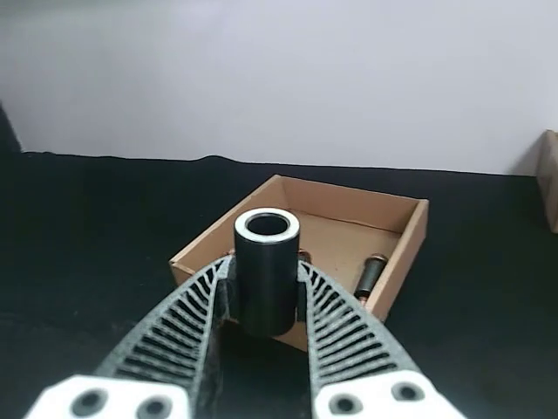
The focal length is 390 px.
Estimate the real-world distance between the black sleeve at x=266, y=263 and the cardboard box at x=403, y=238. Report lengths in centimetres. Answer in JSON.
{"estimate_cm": 20.9}
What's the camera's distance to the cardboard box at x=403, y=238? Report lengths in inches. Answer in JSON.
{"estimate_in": 11.8}
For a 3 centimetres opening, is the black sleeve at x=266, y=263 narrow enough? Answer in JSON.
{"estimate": true}
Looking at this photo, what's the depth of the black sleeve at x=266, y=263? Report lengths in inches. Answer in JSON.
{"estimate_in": 4.5}
